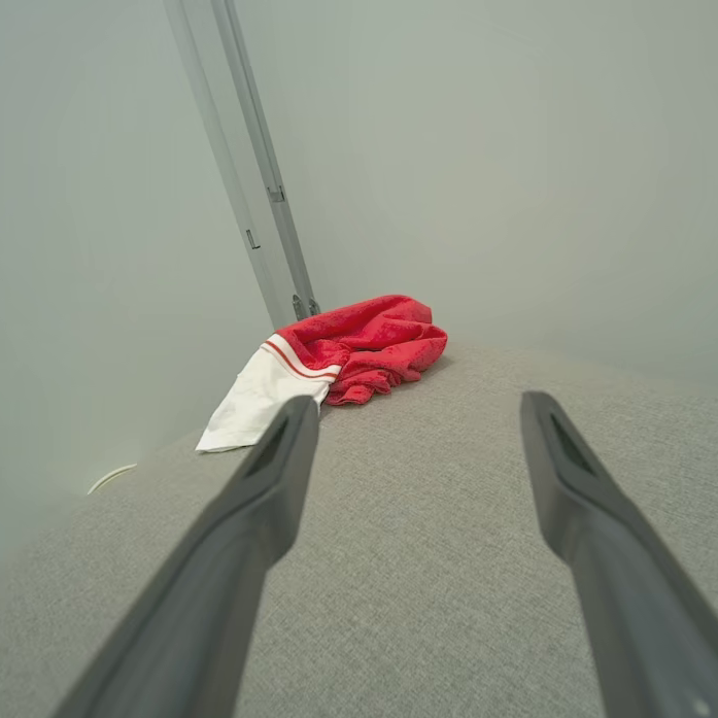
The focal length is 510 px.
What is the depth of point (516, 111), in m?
0.703
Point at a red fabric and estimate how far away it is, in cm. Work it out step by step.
Position in the image: (375, 336)
Opposite edges: (313, 369), (430, 322)
Size in pixels = √((430 - 313)² + (369 - 322)²) = 126 px
True size ≈ 12.2 cm
Depth = focal length · true size / size in pixels = 510 · 12.2 / 126 = 49.4 cm
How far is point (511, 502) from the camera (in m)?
0.307
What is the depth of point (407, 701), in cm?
21.9
